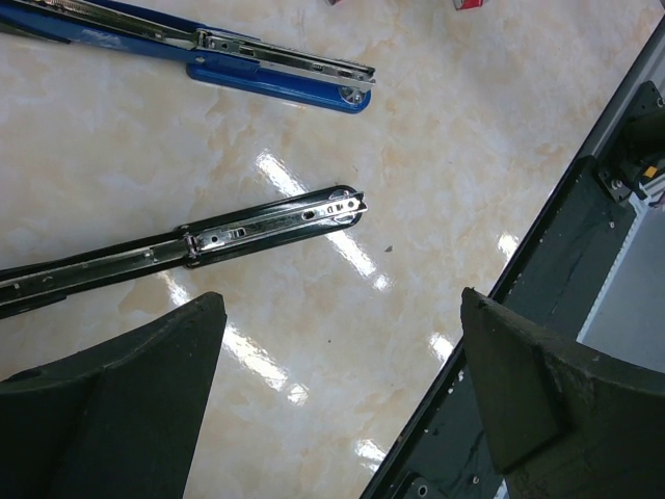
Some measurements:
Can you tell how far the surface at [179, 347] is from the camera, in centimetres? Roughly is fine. 11 cm
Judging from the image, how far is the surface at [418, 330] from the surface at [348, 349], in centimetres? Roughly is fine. 7 cm
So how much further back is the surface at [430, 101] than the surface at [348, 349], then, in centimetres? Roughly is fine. 5 cm
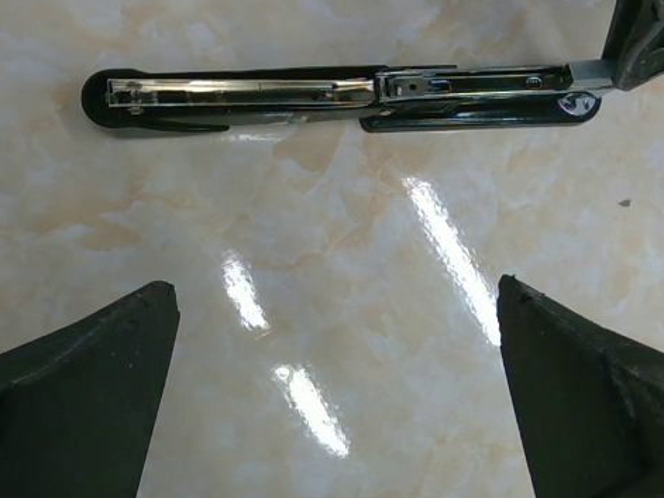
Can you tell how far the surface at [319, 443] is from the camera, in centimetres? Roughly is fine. 29 cm
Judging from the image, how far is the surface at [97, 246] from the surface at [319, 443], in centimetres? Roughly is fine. 15 cm
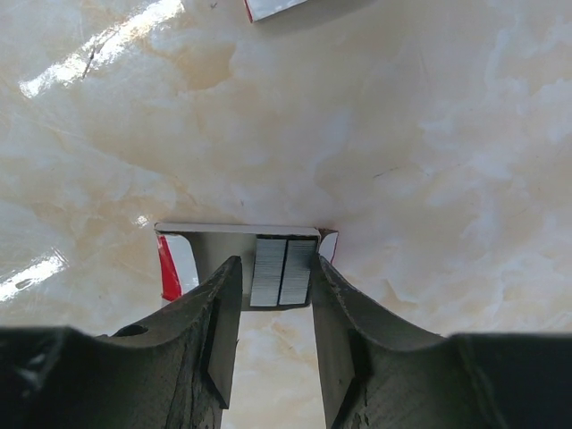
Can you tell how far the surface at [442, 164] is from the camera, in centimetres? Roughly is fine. 15 cm
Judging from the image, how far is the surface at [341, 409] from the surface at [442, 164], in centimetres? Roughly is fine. 11 cm
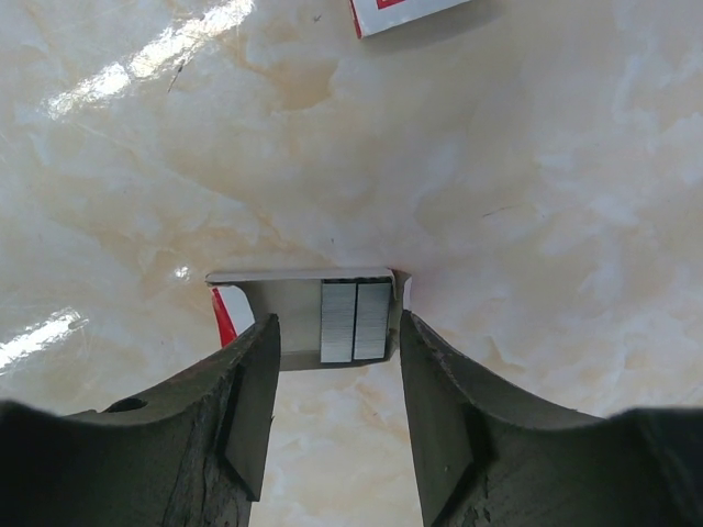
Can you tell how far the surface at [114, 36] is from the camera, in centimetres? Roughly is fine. 12 cm
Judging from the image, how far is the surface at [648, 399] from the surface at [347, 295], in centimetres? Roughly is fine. 16 cm
